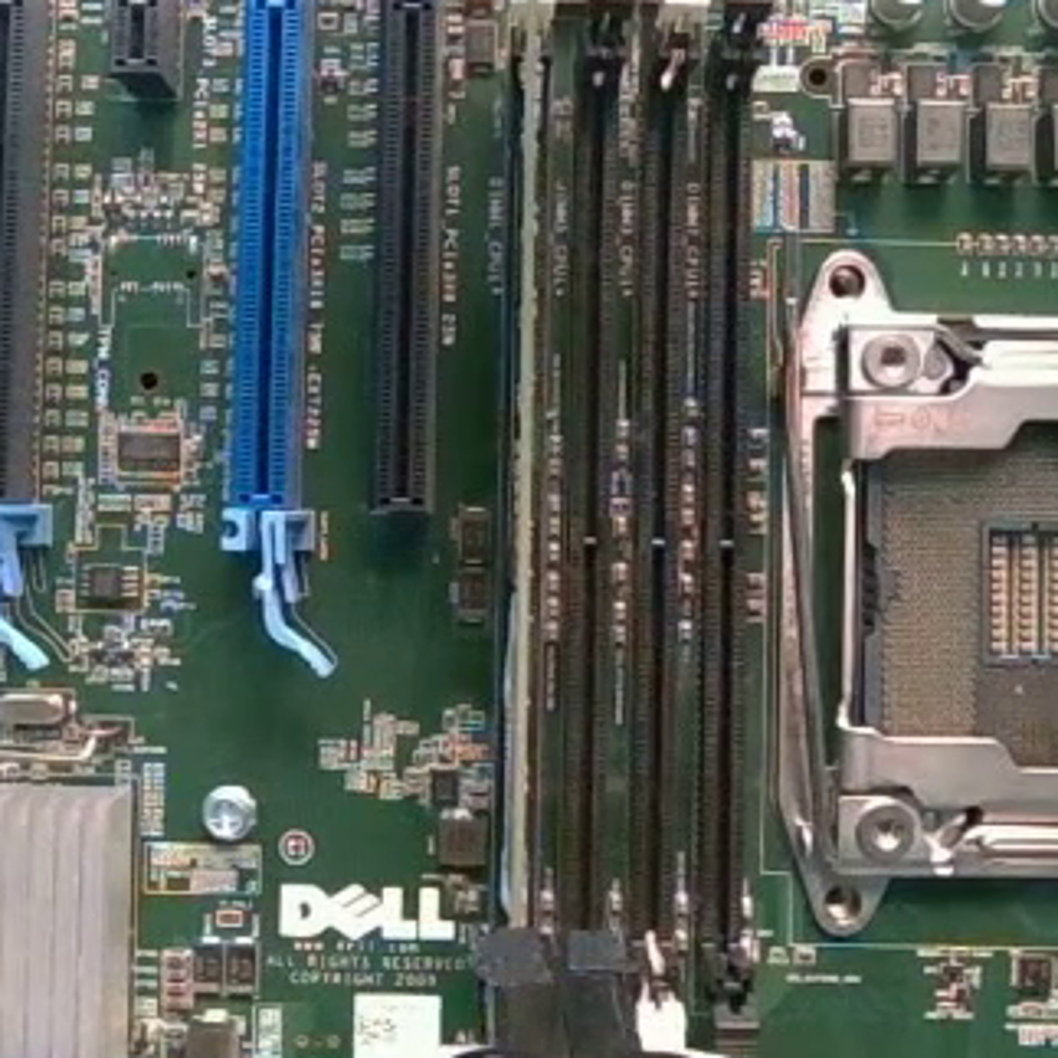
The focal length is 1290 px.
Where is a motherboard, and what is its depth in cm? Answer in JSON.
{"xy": [397, 319], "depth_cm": 19.2}
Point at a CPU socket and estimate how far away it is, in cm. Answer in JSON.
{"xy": [1030, 686], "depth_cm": 19.5}
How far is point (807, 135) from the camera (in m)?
0.201
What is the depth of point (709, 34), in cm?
19.5
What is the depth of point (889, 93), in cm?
20.1
